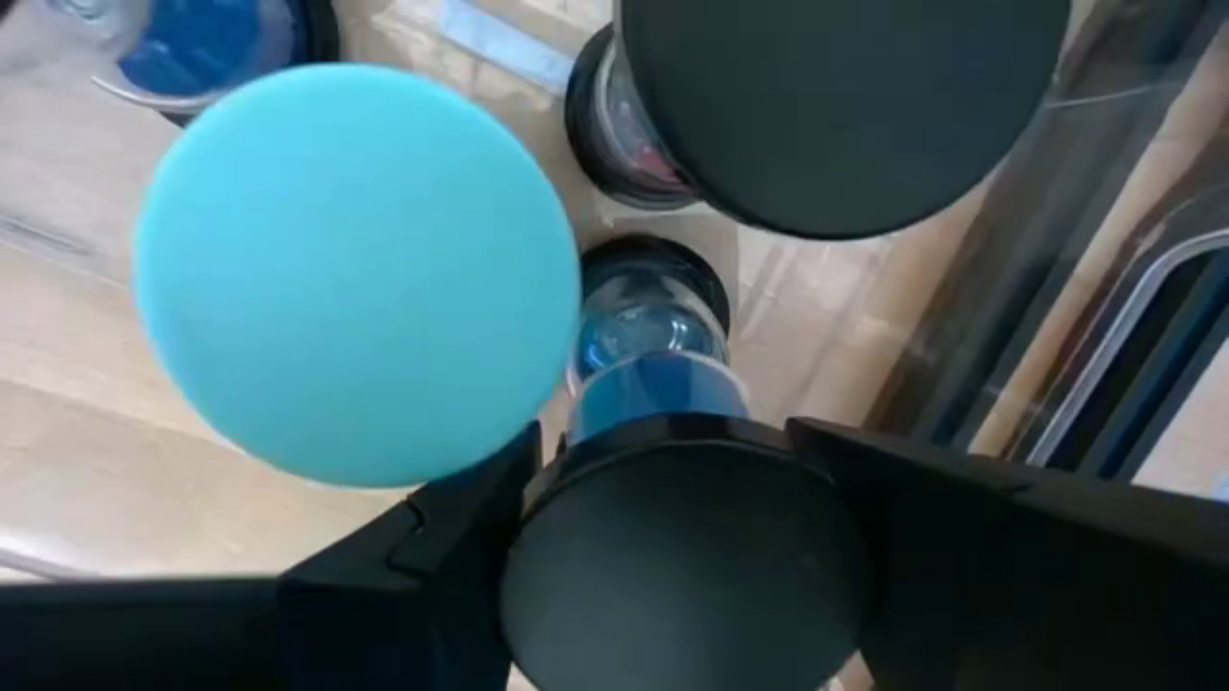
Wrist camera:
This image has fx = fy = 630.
Can the hand, opened 10 cm, get around the teal disc?
[A] No [B] Yes
B
Could you work out the distance between the black round cap at (676, 569) and the teal disc at (360, 273)?
[A] 3 cm [B] 5 cm
B
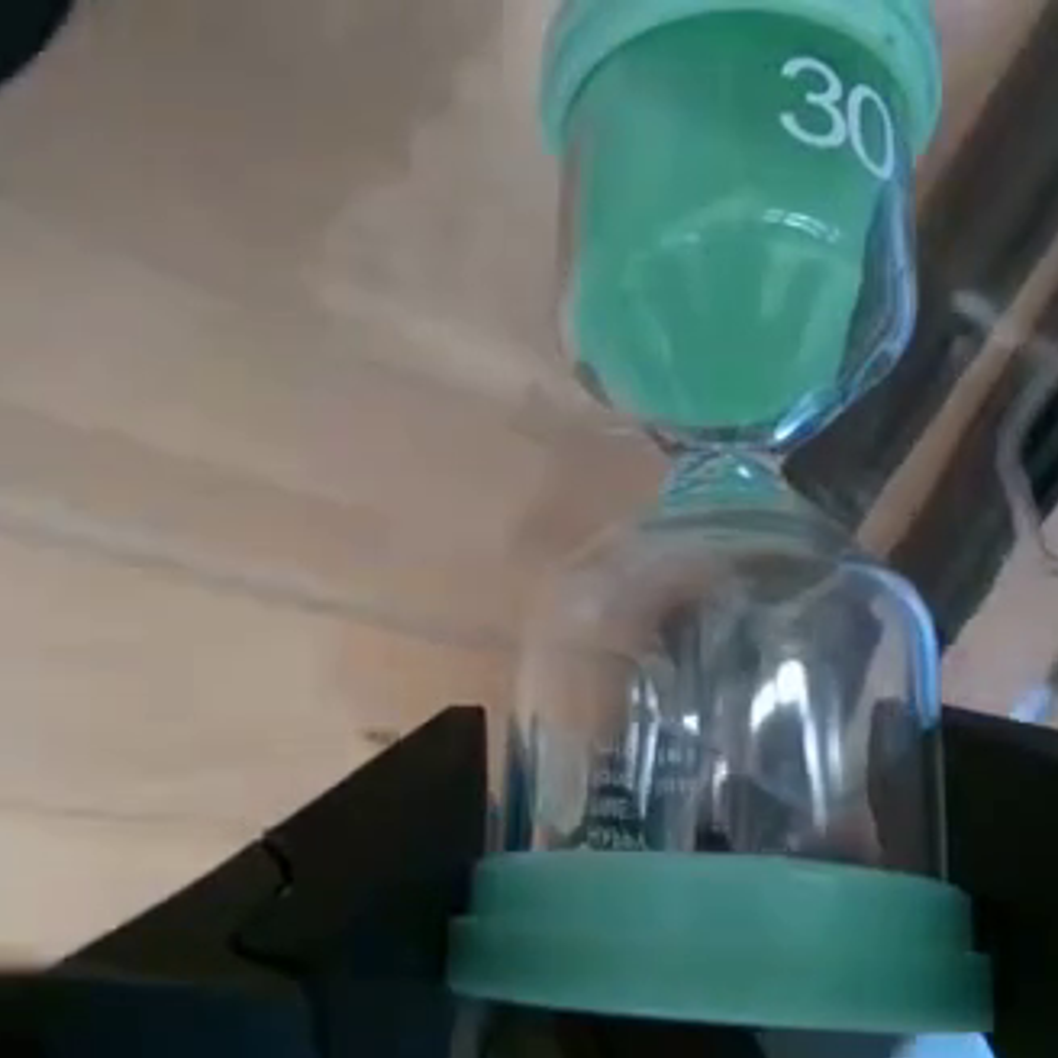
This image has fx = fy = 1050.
Could you work out the distance between the green end disc at (724, 946) and the green sand timer at (727, 485)?
[A] 2 cm [B] 4 cm
B
